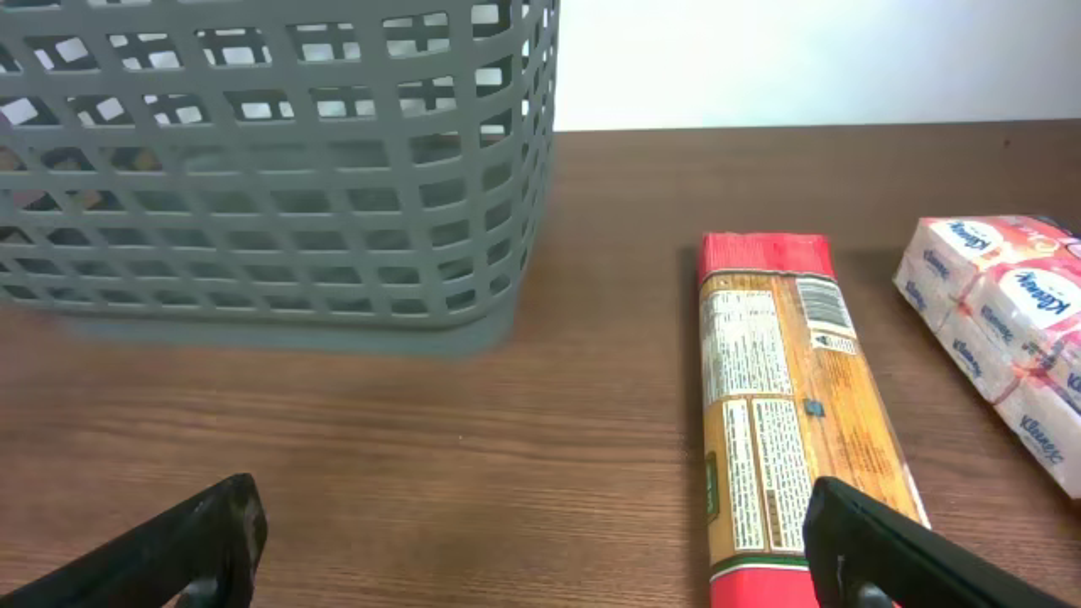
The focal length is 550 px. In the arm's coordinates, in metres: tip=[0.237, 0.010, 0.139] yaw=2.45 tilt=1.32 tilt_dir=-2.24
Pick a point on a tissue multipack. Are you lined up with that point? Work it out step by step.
Tissue multipack: at (1005, 330)
Going straight down, the gripper lands: below the image
Gap right in the image ~ 0.227 m
Gap up in the image ~ 0.153 m
Image right, in the arm's axes = (cos(yaw), sin(yaw)) = (cos(2.45), sin(2.45)) = (-0.770, 0.638)
Image up, in the arm's axes = (-sin(yaw), cos(yaw)) = (-0.638, -0.770)
Move = gap right * image right + gap up * image up = 0.227 * (-0.770, 0.638) + 0.153 * (-0.638, -0.770) = (-0.272, 0.027) m
Target = tip + move = (0.237, 0.010) + (-0.272, 0.027) = (-0.035, 0.037) m
Distance to move = sqrt((-0.272)**2 + 0.027**2) = 0.273 m
Lined up (within 0.02 m)? 0.273 >= 0.02, so no
